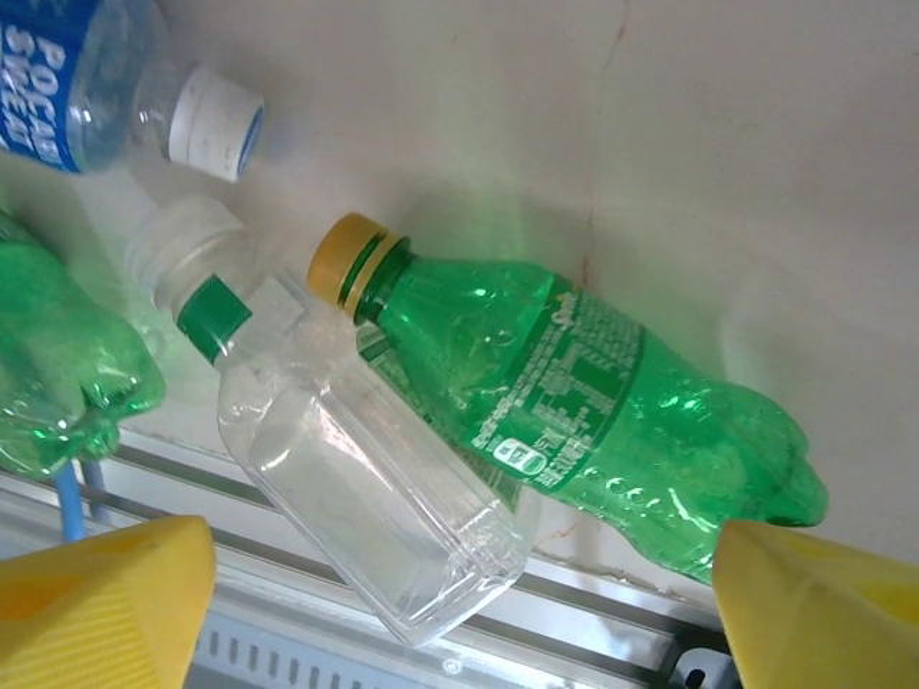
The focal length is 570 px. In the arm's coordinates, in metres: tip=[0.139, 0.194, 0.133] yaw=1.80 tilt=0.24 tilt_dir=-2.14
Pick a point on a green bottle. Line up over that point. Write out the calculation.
Green bottle: pixel (603, 389)
Going straight down, the gripper lands at: (502, 408)
Error right in the picture: about 0.026 m
Error up in the picture: about 0.005 m
Picture right, in the arm's axes = (cos(yaw), sin(yaw)) = (cos(1.80), sin(1.80)) = (-0.227, 0.974)
Picture up, in the arm's axes = (-sin(yaw), cos(yaw)) = (-0.974, -0.227)
Move = error right * picture right + error up * picture up = 0.026 * (-0.227, 0.974) + 0.005 * (-0.974, -0.227) = (-0.011, 0.024) m
New position = tip + move = (0.139, 0.194) + (-0.011, 0.024) = (0.128, 0.218) m
Length of the move = sqrt((-0.011)^2 + 0.024^2) = 0.026 m
Already lined up (within 0.02 m)? 0.026 >= 0.02, so no
